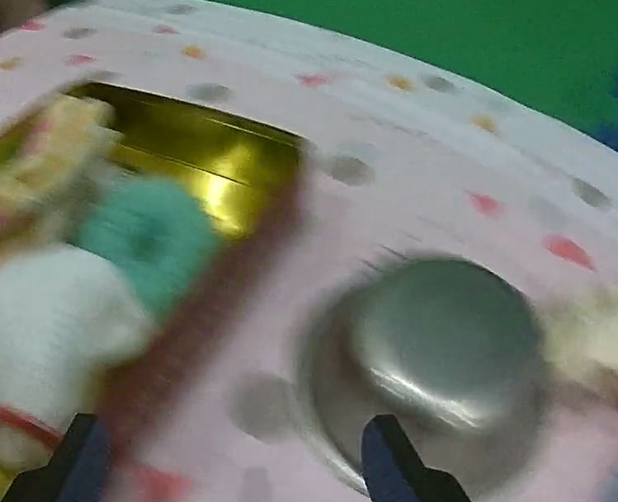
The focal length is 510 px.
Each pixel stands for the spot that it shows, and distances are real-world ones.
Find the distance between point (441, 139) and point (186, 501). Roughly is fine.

31 centimeters

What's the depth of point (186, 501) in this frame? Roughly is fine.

18 centimeters

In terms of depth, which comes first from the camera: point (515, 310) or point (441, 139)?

point (515, 310)

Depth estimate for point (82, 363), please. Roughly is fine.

17 centimeters

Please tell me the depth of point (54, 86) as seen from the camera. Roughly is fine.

39 centimeters

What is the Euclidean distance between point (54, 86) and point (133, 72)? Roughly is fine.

7 centimeters

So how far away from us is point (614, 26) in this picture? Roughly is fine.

37 centimeters

